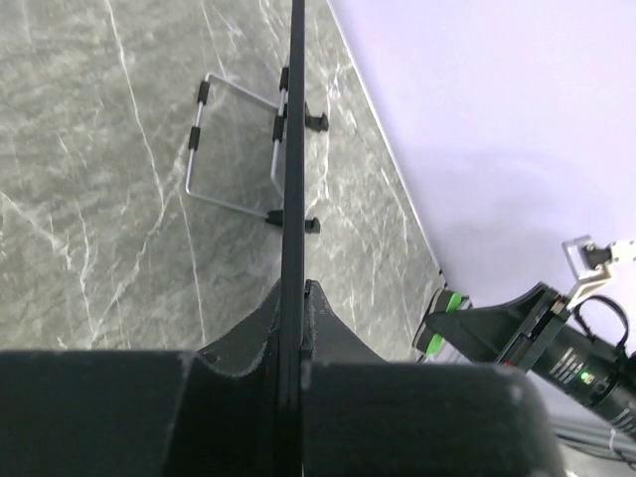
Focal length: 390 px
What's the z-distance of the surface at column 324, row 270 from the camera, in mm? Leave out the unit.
537
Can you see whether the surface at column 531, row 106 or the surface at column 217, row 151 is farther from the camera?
surface at column 531, row 106
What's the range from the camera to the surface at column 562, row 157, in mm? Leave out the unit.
554
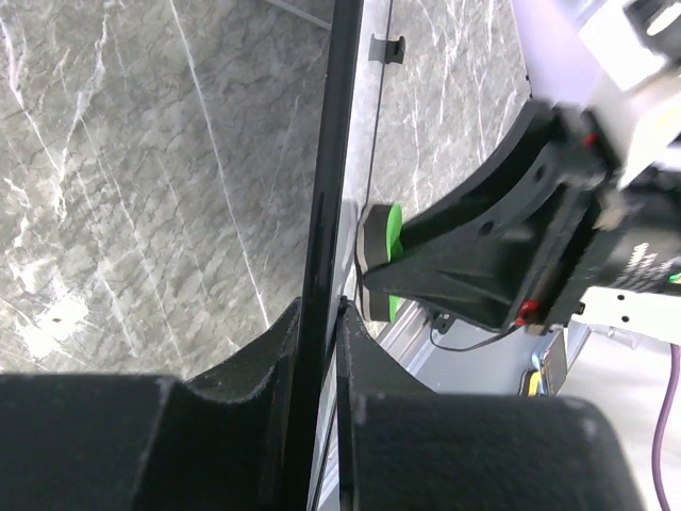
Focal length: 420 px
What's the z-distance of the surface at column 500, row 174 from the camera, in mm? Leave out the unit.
202
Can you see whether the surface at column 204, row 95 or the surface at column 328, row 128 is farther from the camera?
surface at column 204, row 95
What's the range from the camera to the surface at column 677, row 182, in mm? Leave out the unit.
171
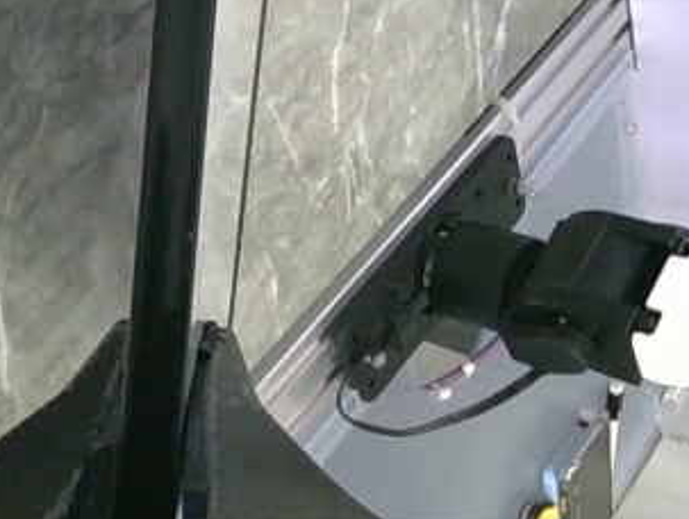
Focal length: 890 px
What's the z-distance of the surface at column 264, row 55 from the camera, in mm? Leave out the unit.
433
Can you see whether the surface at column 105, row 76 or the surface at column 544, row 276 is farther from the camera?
surface at column 544, row 276
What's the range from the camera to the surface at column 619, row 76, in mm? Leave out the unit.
748
